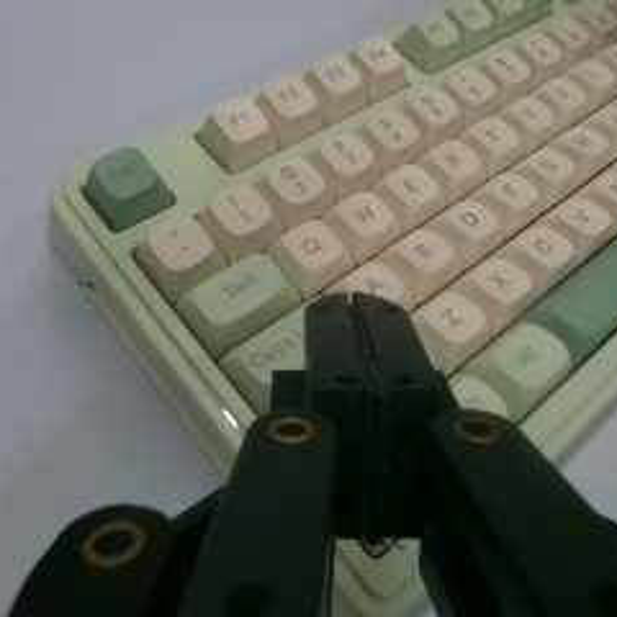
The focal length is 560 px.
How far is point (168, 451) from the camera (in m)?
0.15
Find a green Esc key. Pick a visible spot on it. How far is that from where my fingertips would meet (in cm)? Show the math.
Where the fingertips would meet: at (338, 346), depth ≈ 11.4 cm
Green Esc key: at (124, 188), depth ≈ 14.6 cm
Ahead = object depth − fingertip depth = 14.6 − 11.4 = 3.2 cm
Right of the fingertips ≈ -5.3 cm
Down from the fingertips ≈ -3.9 cm
Distance = √(ahead² + right² + down²) = √(3.2² + (-5.3)² + (-3.9)²) = 7.3 cm
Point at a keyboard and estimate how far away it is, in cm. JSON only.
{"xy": [530, 165], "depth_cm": 17.0}
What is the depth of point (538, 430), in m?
0.13
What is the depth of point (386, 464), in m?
0.07
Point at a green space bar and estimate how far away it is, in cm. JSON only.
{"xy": [605, 289], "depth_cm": 14.8}
